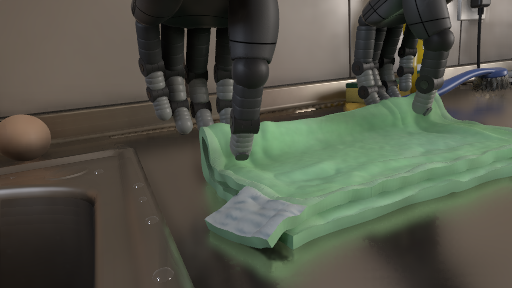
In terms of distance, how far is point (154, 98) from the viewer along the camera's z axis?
199 millimetres

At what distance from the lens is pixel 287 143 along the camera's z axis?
224 millimetres

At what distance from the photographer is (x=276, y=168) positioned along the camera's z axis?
0.636ft

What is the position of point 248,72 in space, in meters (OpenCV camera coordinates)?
(-0.004, -0.034, 0.151)

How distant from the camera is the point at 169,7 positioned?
151 millimetres

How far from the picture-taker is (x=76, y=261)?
0.233 metres

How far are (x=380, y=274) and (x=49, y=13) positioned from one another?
0.446 m

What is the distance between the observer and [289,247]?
0.416 feet

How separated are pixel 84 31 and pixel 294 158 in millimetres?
340

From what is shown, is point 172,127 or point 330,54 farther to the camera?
point 330,54

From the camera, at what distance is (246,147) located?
0.182 m

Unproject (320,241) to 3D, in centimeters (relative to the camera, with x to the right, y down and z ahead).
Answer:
(2.6, 3.9, 12.9)

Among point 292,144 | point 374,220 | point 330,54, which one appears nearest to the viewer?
point 374,220

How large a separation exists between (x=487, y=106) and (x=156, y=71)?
0.393m

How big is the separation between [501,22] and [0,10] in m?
0.941

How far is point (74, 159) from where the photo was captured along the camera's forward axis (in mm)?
289

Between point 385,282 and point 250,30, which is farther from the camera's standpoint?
point 250,30

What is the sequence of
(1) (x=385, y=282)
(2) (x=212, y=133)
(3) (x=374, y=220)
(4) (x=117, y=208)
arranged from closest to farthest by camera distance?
1. (1) (x=385, y=282)
2. (3) (x=374, y=220)
3. (4) (x=117, y=208)
4. (2) (x=212, y=133)

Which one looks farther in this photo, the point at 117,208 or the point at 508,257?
the point at 117,208

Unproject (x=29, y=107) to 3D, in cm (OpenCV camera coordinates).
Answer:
(-27.6, -4.4, 39.1)

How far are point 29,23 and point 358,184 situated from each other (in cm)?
41.8

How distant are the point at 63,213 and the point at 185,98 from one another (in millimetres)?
121

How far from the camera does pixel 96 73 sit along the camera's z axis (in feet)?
1.361
